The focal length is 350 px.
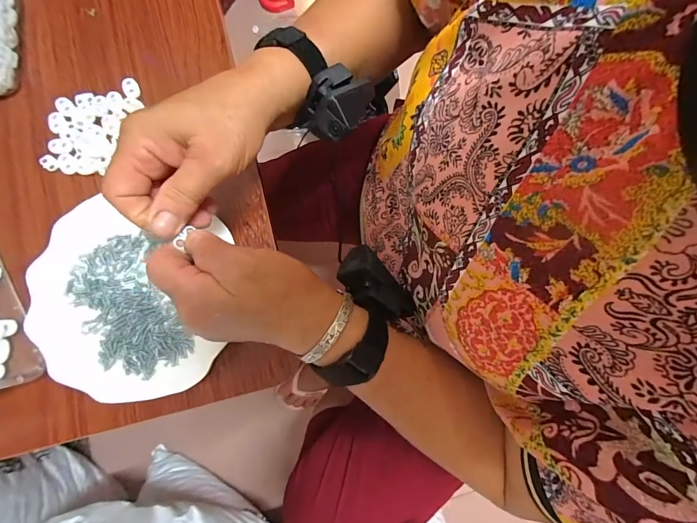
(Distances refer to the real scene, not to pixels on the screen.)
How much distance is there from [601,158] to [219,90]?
0.689 feet

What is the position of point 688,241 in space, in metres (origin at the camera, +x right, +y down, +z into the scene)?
(0.126, -0.007, 0.130)

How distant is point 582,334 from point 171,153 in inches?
9.44

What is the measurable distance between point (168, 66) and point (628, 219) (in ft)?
1.402

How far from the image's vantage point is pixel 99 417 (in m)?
0.316

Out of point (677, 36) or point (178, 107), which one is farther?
point (178, 107)

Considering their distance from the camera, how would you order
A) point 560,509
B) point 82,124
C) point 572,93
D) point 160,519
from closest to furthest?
point 572,93 → point 560,509 → point 82,124 → point 160,519

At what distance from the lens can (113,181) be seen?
20.4 cm

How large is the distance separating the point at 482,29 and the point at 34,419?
0.459 meters

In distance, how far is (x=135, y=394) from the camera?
0.296 m

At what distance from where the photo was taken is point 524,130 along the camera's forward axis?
0.176 m

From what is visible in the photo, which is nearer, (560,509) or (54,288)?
(560,509)

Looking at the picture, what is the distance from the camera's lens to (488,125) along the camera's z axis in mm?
188

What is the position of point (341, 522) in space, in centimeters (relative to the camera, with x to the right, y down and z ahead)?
(-0.7, 28.2, 38.0)

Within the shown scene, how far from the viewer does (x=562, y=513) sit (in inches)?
8.06

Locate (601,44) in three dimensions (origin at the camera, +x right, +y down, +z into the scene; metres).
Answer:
(0.102, -0.088, 0.142)

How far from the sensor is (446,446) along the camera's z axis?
0.260 meters

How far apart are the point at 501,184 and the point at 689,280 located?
0.088 meters

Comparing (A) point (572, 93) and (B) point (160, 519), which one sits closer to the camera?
(A) point (572, 93)

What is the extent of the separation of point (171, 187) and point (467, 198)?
177mm

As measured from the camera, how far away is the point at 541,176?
0.568 ft

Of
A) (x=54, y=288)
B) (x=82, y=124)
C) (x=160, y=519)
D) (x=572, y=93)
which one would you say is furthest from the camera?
(x=160, y=519)

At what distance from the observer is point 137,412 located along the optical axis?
0.312 metres
